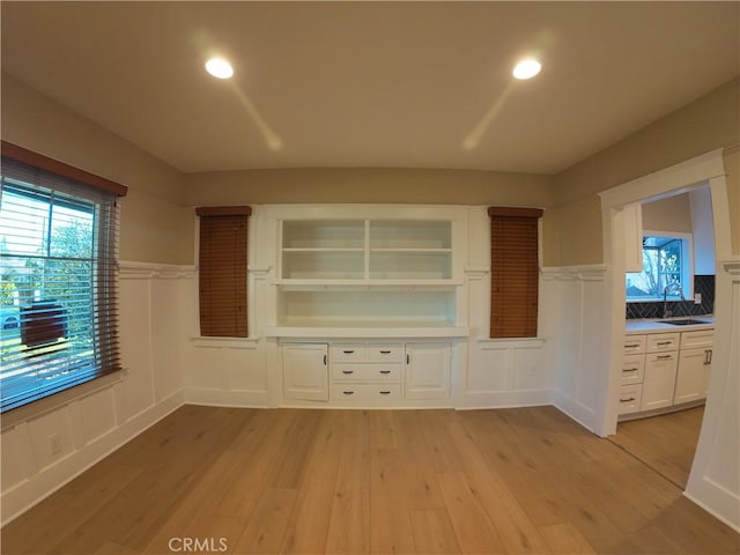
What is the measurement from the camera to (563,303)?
2.65m

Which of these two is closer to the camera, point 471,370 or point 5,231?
point 5,231

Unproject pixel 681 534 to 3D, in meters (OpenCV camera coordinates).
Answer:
(1.65, 1.37, 1.38)

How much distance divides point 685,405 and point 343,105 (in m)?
4.17

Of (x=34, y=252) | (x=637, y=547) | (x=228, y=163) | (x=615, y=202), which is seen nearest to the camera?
(x=637, y=547)

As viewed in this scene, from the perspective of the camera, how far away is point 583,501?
1568mm

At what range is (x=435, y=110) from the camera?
169cm

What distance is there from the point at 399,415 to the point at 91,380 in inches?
96.0

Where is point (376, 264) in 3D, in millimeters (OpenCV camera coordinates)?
(73, -153, 2996)

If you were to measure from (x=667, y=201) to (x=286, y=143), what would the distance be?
4.50 m

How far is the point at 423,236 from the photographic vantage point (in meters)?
3.00

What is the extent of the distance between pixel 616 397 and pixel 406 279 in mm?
2086

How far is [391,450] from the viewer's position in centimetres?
202

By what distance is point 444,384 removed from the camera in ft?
8.80

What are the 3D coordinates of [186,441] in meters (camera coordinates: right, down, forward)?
(-1.49, 1.33, 2.11)

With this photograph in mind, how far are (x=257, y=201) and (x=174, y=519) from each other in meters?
2.45

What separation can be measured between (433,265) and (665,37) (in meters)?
2.13

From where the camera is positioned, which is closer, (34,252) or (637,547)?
(637,547)

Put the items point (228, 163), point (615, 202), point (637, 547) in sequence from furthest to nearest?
point (228, 163)
point (615, 202)
point (637, 547)

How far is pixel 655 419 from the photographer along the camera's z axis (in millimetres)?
2449

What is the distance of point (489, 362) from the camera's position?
270 centimetres

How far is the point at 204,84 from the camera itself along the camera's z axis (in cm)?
148

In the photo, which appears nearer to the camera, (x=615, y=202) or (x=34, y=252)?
(x=34, y=252)
